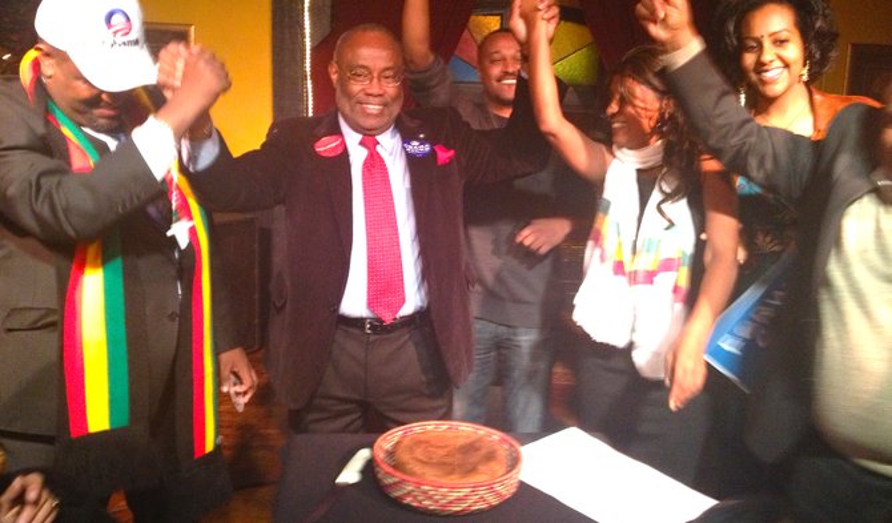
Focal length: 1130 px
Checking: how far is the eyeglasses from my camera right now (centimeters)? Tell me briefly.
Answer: I'd estimate 271 centimeters.
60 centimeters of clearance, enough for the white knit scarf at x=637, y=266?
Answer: Yep
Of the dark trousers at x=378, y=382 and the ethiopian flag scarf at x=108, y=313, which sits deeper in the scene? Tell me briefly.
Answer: My answer is the dark trousers.
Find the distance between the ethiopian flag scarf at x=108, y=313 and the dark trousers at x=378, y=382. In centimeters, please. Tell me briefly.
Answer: ~70 centimeters
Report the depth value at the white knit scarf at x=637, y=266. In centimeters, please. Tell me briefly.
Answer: Around 275 centimeters.
